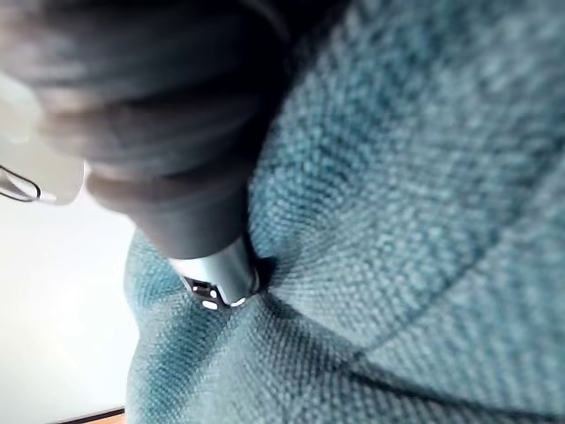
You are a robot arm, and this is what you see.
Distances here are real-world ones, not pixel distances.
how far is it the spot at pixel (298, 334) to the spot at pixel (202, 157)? 54 millimeters
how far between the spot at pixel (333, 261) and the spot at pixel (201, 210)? 35 millimeters
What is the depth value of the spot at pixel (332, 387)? 65 millimeters
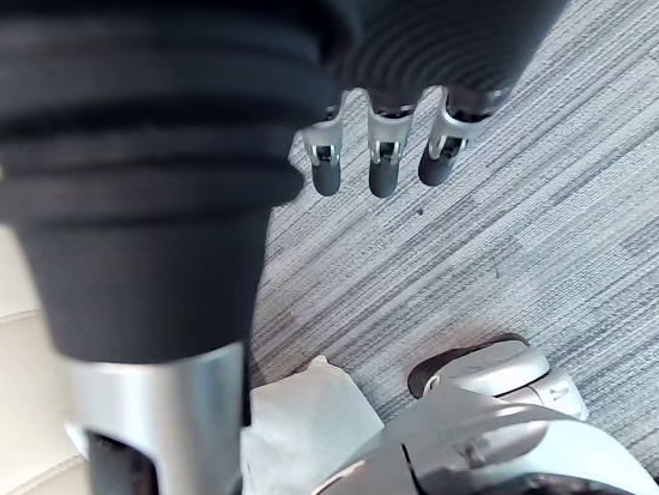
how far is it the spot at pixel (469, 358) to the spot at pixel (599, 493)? 478 millimeters
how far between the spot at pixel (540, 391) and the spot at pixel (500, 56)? 532 millimeters
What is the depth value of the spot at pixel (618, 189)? 527 millimeters
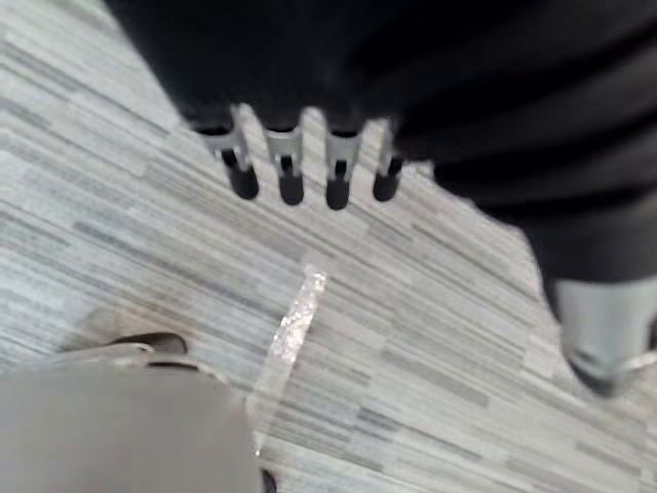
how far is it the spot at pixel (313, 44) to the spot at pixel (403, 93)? 22 millimeters
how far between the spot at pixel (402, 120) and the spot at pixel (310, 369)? 595 millimeters
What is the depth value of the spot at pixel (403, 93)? 70 millimeters
